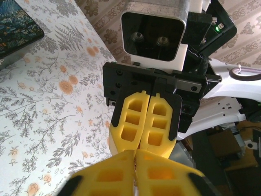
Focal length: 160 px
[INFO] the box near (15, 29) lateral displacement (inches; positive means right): -7.7
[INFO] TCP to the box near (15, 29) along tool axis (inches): 8.5
